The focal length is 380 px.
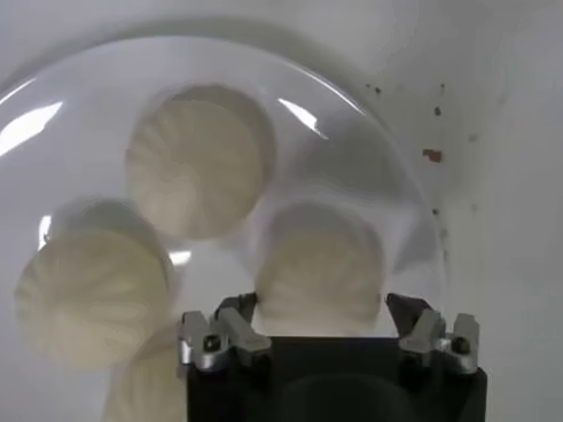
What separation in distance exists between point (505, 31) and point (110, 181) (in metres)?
0.280

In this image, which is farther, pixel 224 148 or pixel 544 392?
pixel 544 392

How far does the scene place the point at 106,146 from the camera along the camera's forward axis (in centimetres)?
23.0

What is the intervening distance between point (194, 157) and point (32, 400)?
0.186m

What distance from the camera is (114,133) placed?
0.229m

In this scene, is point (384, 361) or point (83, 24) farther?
point (83, 24)

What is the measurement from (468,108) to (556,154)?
76 millimetres

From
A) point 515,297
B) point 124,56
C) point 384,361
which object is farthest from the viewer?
point 515,297

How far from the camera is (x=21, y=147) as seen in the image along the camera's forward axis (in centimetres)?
22.2

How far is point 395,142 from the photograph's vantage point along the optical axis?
230mm

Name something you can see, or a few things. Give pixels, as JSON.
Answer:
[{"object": "rearmost baozi", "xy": [319, 266]}]

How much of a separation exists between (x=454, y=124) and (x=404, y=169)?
2.23 inches

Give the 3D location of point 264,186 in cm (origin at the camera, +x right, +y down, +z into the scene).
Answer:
(-1.0, -1.5, 23.7)

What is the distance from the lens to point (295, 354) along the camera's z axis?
0.150 m

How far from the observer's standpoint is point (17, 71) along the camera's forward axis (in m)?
0.237

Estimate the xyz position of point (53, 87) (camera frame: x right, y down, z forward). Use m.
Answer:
(-0.126, -0.068, 0.216)

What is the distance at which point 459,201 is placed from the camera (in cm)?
25.6

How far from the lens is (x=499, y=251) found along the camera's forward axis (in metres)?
0.260
